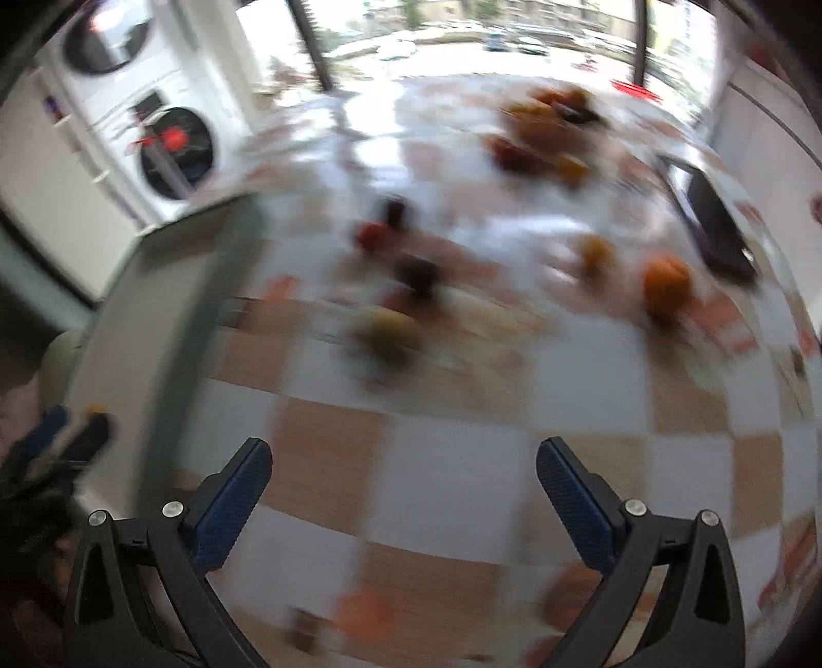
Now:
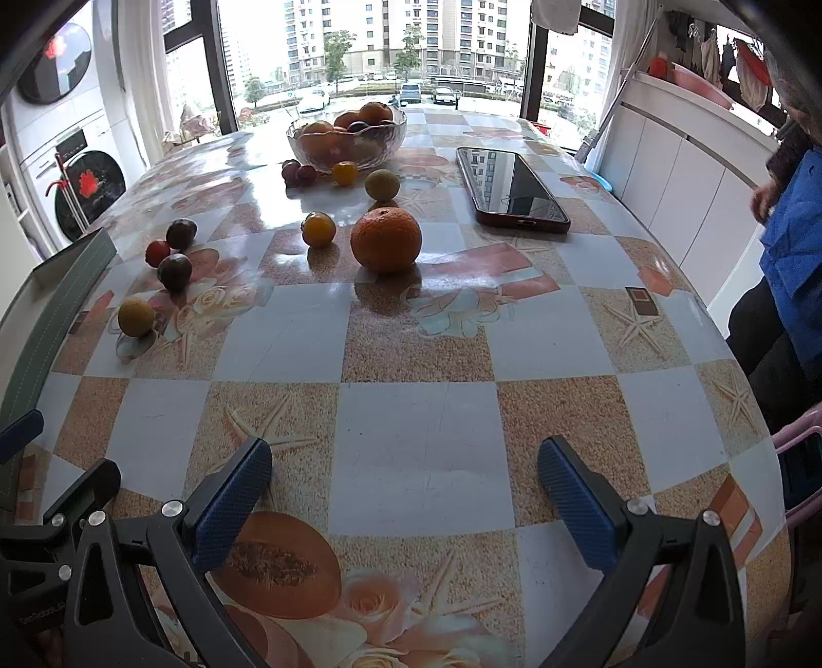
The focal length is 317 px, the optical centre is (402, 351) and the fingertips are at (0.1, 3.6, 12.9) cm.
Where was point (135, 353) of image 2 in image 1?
[381, 376]
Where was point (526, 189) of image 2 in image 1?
[724, 225]
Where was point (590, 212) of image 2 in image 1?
[765, 258]
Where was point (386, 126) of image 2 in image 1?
[596, 118]
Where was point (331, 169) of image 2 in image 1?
[554, 161]
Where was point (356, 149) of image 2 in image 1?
[574, 142]
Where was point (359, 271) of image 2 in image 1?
[634, 308]
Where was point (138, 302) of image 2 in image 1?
[389, 311]
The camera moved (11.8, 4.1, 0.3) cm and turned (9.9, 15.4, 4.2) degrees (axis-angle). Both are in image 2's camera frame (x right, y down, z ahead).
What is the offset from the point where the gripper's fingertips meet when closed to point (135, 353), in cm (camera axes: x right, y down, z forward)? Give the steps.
In image 1: (381, 376)
Lens distortion: too large to triangulate
Estimated depth ≈ 14.3 cm
Right of the camera ≈ -16.5 cm
Down from the camera ≈ 0.1 cm
From the fingertips = (right, down, depth) − fingertips = (-16.5, 0.1, 14.3) − (0.1, 3.6, 12.9) = (-16.6, -3.5, 1.4) cm
Would closing now pinch that exact spot? no
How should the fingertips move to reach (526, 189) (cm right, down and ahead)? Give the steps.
In image 1: (724, 225)
Lens distortion: too large to triangulate
Estimated depth ≈ 22.8 cm
Right of the camera ≈ 10.5 cm
Down from the camera ≈ -13.6 cm
From the fingertips = (right, down, depth) − fingertips = (10.5, -13.6, 22.8) − (0.1, 3.6, 12.9) = (10.4, -17.2, 9.9) cm
Would closing now pinch that exact spot? no
